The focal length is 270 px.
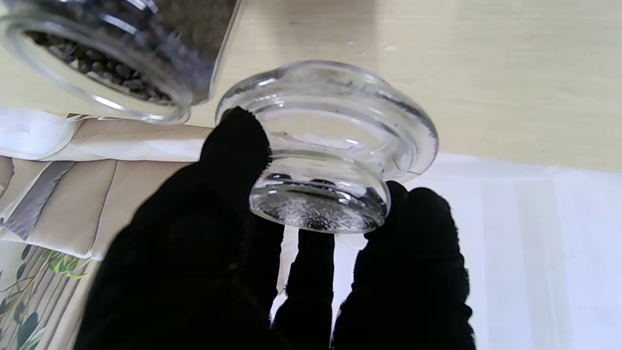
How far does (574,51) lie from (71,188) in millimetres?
848

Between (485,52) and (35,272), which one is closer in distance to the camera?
(485,52)

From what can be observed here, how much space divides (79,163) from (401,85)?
0.720m

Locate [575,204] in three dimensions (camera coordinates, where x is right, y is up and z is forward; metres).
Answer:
(0.380, -0.035, 0.361)

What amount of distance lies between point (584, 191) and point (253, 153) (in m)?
0.502

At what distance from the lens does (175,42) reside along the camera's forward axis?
13.3 cm

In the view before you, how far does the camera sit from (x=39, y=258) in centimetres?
51.8

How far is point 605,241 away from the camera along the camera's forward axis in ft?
1.112

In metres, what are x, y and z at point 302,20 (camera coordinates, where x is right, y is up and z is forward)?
(0.001, 0.151, 0.251)

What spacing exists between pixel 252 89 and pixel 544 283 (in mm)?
437

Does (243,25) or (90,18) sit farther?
(243,25)

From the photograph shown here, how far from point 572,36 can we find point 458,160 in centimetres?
22.0

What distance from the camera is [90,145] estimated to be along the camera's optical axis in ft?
2.095

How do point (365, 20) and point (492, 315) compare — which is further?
point (492, 315)

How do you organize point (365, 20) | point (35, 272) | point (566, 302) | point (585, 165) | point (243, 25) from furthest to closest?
point (35, 272) → point (585, 165) → point (566, 302) → point (243, 25) → point (365, 20)

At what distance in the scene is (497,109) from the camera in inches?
12.26

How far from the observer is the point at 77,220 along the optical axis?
53.4 centimetres

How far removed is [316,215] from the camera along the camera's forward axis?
0.341 feet

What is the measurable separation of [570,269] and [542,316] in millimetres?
73

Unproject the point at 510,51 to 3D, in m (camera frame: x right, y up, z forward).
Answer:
(0.190, 0.116, 0.238)

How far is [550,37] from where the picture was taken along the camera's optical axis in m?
0.217

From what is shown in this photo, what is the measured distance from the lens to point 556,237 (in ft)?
1.147

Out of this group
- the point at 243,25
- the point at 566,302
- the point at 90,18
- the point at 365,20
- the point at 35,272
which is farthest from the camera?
the point at 35,272
